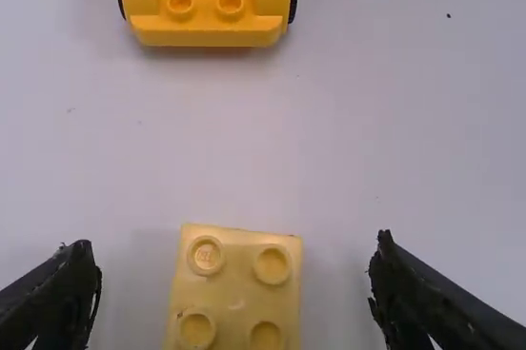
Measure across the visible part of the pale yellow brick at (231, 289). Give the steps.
Physical size ≈ 3.1 cm
Edge pixels: (172, 288), (300, 291)
Size in pixels = √((300 − 172)² + (291 − 288)²) = 128 px
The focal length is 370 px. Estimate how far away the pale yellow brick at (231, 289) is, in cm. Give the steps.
Distance = focal length × physical size / size in pixels = 370 × 3.1 / 128 = 9.0 cm
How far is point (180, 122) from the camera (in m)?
0.129
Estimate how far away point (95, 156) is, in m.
0.125
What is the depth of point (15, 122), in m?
0.130
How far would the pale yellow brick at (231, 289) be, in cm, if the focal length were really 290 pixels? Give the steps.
Distance = focal length × physical size / size in pixels = 290 × 3.1 / 128 = 7.0 cm
